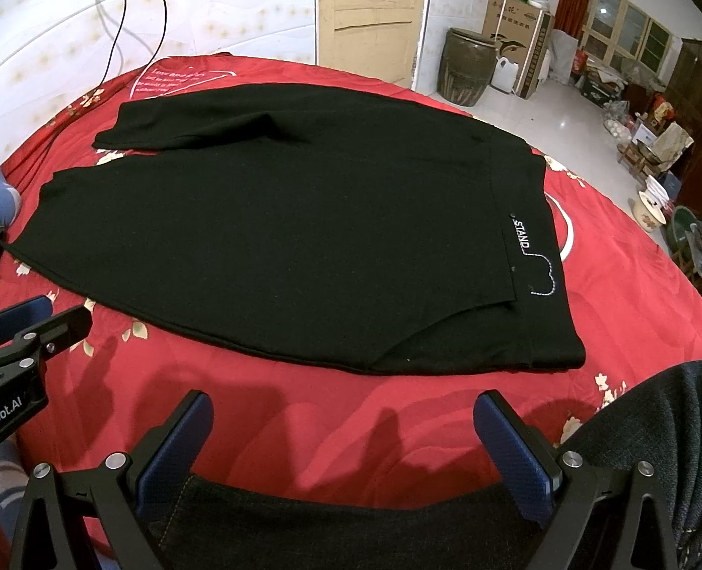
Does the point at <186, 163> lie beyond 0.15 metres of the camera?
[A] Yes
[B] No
A
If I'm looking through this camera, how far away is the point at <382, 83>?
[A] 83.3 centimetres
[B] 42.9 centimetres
B
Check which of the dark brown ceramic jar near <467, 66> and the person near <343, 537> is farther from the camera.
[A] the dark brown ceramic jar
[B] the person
A
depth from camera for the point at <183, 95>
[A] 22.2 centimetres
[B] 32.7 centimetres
B
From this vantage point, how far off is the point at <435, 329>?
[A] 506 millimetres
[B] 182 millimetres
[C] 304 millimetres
B
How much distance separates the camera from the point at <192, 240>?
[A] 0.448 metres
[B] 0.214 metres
B
